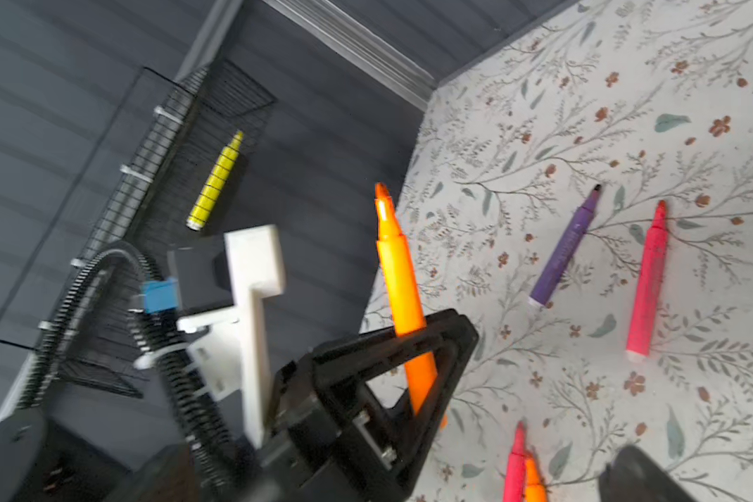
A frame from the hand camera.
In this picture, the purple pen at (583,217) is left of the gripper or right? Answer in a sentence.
To grasp the purple pen at (583,217), the jaws have to slide right.
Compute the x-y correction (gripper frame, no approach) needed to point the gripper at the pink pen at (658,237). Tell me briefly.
The gripper should go 20.4 cm right and 10.1 cm down.
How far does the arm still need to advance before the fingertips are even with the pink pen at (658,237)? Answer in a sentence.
Along where the gripper points, the separation between its tips and the pink pen at (658,237) is 25.4 cm.
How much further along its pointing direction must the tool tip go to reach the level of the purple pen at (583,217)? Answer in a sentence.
The fingertips would draw level with the purple pen at (583,217) after a forward move of 32.5 cm.
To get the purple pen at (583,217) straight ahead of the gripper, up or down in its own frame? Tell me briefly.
The gripper should go down.
